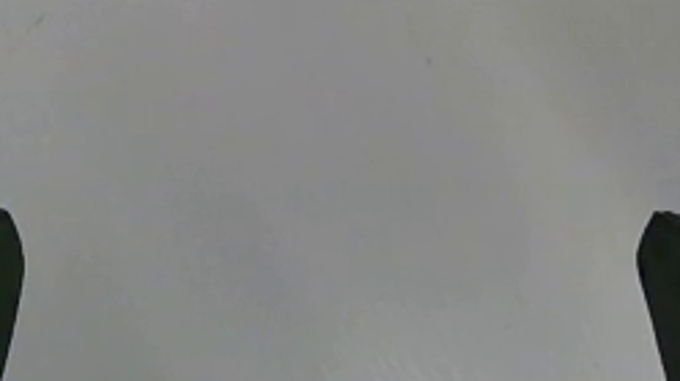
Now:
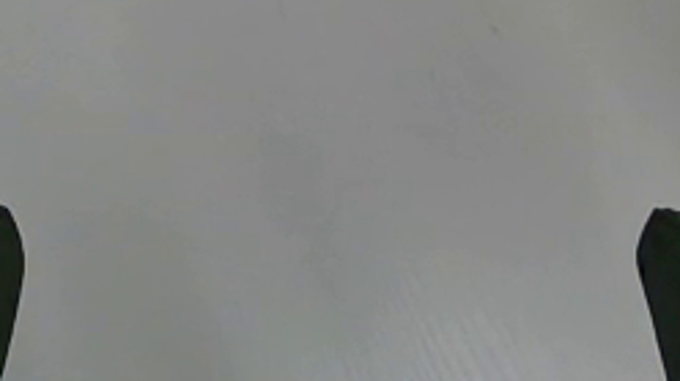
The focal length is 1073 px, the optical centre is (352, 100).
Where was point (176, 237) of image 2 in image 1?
[127, 272]
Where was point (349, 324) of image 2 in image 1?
[302, 350]
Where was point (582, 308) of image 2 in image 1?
[527, 321]
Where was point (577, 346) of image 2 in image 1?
[524, 359]
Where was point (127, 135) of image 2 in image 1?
[74, 175]
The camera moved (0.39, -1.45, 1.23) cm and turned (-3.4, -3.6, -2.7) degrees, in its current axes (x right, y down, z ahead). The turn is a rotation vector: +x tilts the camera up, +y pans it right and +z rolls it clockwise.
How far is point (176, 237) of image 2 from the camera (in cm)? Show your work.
Same point in image 1: (127, 272)
Lens distortion: small
Without the rotation = (127, 272) rotated by (3.4, 3.6, 2.7) degrees = (192, 197)
Shift in y = 197 - 237 = -40 px
Pixels from centre = 197 - 100 = 97 px
Depth = (focal length * move down - pixels from centre * move ahead) / shift = (1073 * (-1.45) - 97 * 1.23) / (-40) = (-1555.85 - 119.31) / (-40) = -1675.16 / (-40) = 41.9 cm
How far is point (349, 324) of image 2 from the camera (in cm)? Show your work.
Same point in image 1: (302, 350)
Lens distortion: small
Without the rotation = (302, 350) rotated by (3.4, 3.6, 2.7) degrees = (360, 282)
Shift in y = 282 - 324 = -42 px
Pixels from centre = 282 - 100 = 182 px
Depth = (focal length * move down - pixels from centre * move ahead) / shift = (1073 * (-1.45) - 182 * 1.23) / (-42) = (-1555.85 - 223.86) / (-42) = -1779.71 / (-42) = 42.4 cm
